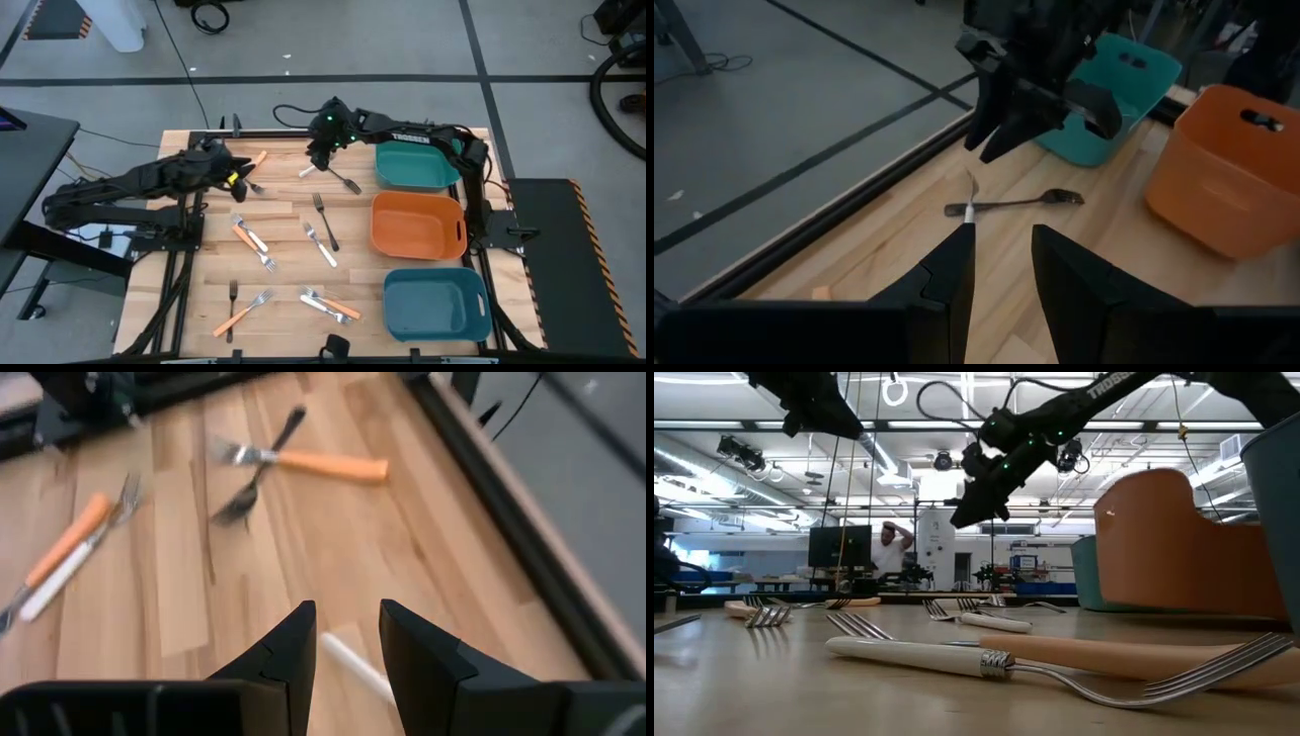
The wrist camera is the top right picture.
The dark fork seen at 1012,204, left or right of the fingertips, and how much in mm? 37 millimeters to the right
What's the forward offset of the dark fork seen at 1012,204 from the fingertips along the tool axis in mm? 336 millimeters
